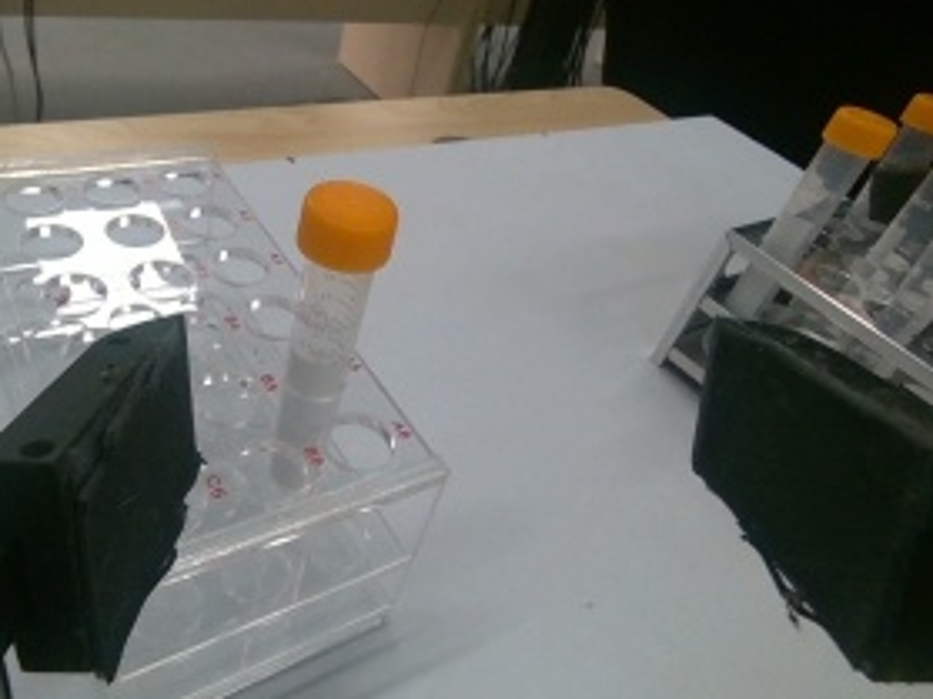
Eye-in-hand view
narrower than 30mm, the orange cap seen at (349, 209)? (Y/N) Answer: Y.
